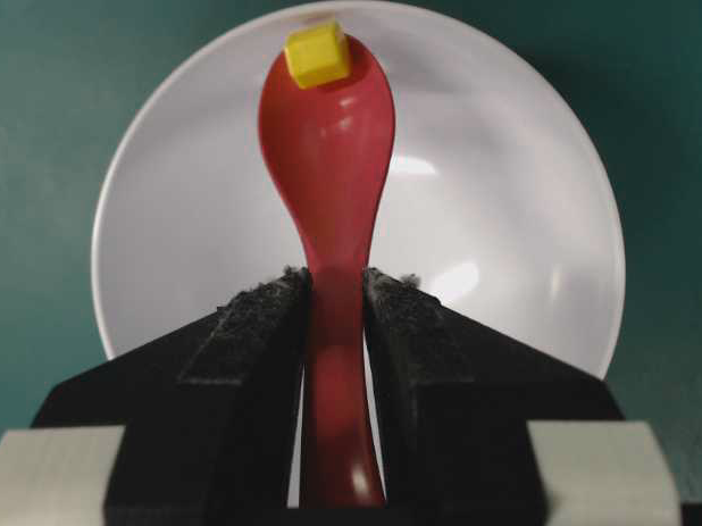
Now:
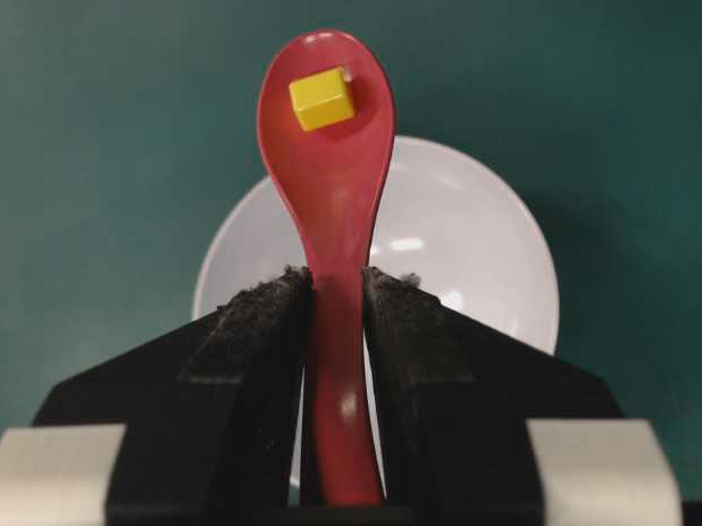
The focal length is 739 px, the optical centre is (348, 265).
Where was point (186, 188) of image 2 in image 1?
[71, 21]
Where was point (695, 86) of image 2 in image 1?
out of view
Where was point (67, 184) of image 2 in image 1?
out of view
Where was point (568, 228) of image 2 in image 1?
[612, 117]
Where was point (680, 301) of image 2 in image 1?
out of view
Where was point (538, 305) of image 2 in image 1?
[578, 277]
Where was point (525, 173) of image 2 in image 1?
[560, 27]
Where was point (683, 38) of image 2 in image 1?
out of view
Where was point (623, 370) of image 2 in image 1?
[659, 316]
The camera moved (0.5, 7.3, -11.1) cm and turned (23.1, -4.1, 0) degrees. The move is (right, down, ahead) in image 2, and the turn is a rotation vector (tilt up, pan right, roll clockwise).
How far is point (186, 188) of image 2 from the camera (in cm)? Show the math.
Match in image 1: (71, 21)
Lens distortion: small
Corrected for the turn = (71, 21) rotated by (-23.1, 4.1, 0) degrees = (142, 329)
Disparity in y = 329 - 188 = 141 px
Pixels from centre = 329 - 265 = 64 px
Depth = (focal length * move down - pixels from centre * move ahead) / disparity = (739 * 7.3 - 64 * (-11.1)) / 141 = (5394.7 - (-710.4)) / 141 = 6105.1 / 141 = 43.3 cm
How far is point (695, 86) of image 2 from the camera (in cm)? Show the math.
Match in image 1: out of view, so can't triangulate
Depth ≈ 38.0 cm
